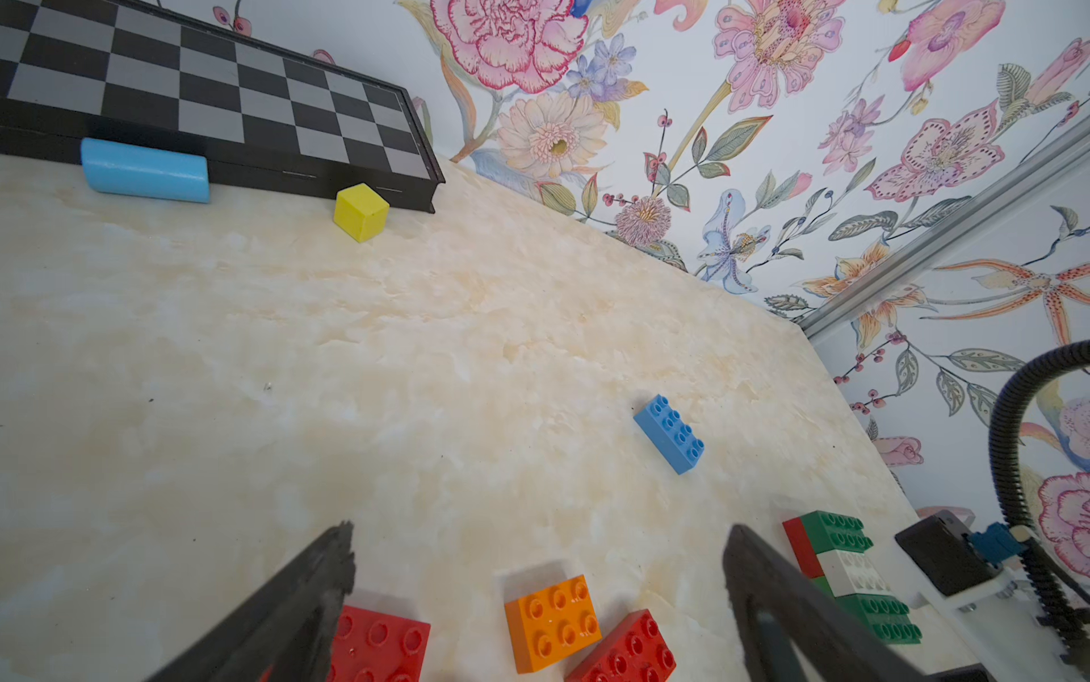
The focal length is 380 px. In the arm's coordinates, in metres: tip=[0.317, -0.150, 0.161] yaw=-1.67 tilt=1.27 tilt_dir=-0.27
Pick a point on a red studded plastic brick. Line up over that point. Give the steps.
Red studded plastic brick: at (633, 657)
Where the gripper would land: (404, 631)
Gap right in the picture ≈ 0.135 m
Gap up in the picture ≈ -0.004 m
Picture right, in the arm's axes = (cos(yaw), sin(yaw)) = (cos(-1.67), sin(-1.67)) = (-0.099, -0.995)
Picture up, in the arm's axes = (-sin(yaw), cos(yaw)) = (0.995, -0.099)
Move = gap right × picture right + gap up × picture up = 0.135 × (-0.099, -0.995) + (-0.004) × (0.995, -0.099) = (-0.017, -0.134) m
Target = tip + move = (0.317, -0.150) + (-0.017, -0.134) = (0.300, -0.284) m
Distance to move = √((-0.017)² + (-0.134)²) = 0.135 m
Lined up before the move (within 0.02 m)? 0.135 ≥ 0.02, so no
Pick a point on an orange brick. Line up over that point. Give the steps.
Orange brick: at (550, 619)
Where the gripper would land: (404, 631)
Gap right in the picture ≈ 0.079 m
Gap up in the picture ≈ 0.010 m
Picture right, in the arm's axes = (cos(yaw), sin(yaw)) = (cos(-1.67), sin(-1.67)) = (-0.099, -0.995)
Picture up, in the arm's axes = (-sin(yaw), cos(yaw)) = (0.995, -0.099)
Move = gap right × picture right + gap up × picture up = 0.079 × (-0.099, -0.995) + 0.010 × (0.995, -0.099) = (0.002, -0.080) m
Target = tip + move = (0.317, -0.150) + (0.002, -0.080) = (0.319, -0.230) m
Distance to move = √(0.002² + (-0.080)²) = 0.080 m
Lined up before the move (within 0.02 m)? 0.080 ≥ 0.02, so no
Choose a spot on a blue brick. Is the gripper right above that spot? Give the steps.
Blue brick: at (660, 422)
Where the gripper would land: (404, 631)
Gap right in the picture ≈ 0.196 m
Gap up in the picture ≈ 0.158 m
Picture right, in the arm's axes = (cos(yaw), sin(yaw)) = (cos(-1.67), sin(-1.67)) = (-0.099, -0.995)
Picture up, in the arm's axes = (-sin(yaw), cos(yaw)) = (0.995, -0.099)
Move = gap right × picture right + gap up × picture up = 0.196 × (-0.099, -0.995) + 0.158 × (0.995, -0.099) = (0.138, -0.211) m
Target = tip + move = (0.317, -0.150) + (0.138, -0.211) = (0.455, -0.361) m
Distance to move = √(0.138² + (-0.211)²) = 0.252 m
Lined up (within 0.02 m)? 0.252 ≥ 0.02, so no
